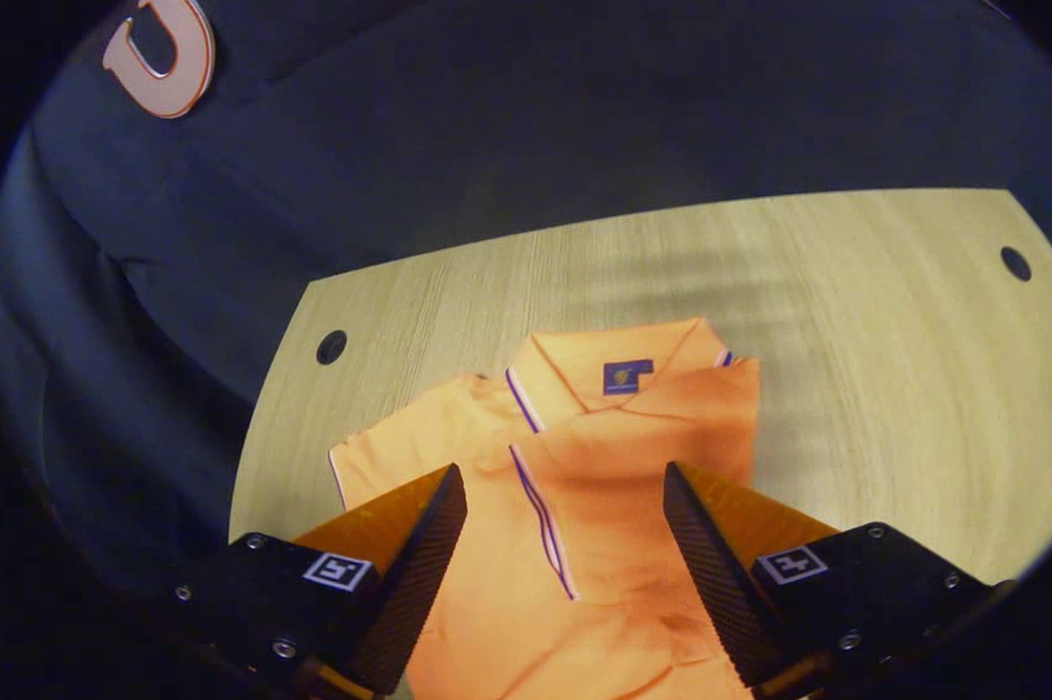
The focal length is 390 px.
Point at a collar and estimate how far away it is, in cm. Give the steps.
Pixel: (558, 365)
Opposite edges: (512, 390), (710, 328)
Apparent size = sqrt((710 - 512)^2 + (390 - 328)^2) = 207 px
Actual size: about 16.7 cm
Depth = focal length * actual size / apparent size = 390 * 16.7 / 207 = 31.5 cm
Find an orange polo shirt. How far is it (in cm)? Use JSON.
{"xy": [655, 377], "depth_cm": 28.3}
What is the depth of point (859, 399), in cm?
21.7
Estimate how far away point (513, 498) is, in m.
0.248
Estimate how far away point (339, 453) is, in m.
0.322
